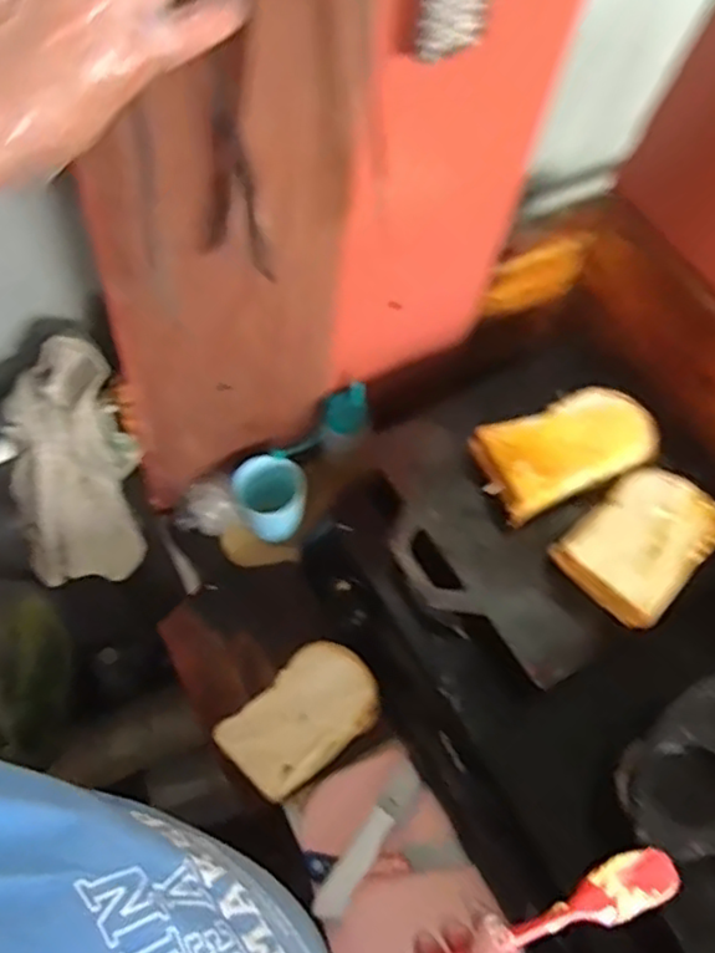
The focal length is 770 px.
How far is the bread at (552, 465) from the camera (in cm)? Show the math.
Endpoints: (489, 483), (643, 406)
Physical size ≈ 17.1 cm
Size in pixels = √((643 − 489)² + (483 − 406)²) = 172 px
Distance from the camera = focal length × physical size ÷ size in pixels = 770 × 17.1 ÷ 172 = 76.6 cm
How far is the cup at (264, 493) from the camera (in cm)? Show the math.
Endpoints: (269, 454), (269, 543)
Physical size ≈ 10.2 cm
Size in pixels = 543 − 454 = 89 px
Distance from the camera = focal length × physical size ÷ size in pixels = 770 × 10.2 ÷ 89 = 88.2 cm
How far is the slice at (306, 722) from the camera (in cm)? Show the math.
Endpoints: (242, 774), (364, 662)
Physical size ≈ 16.5 cm
Size in pixels = √((364 − 242)² + (774 − 662)²) = 166 px
Distance from the camera = focal length × physical size ÷ size in pixels = 770 × 16.5 ÷ 166 = 76.5 cm
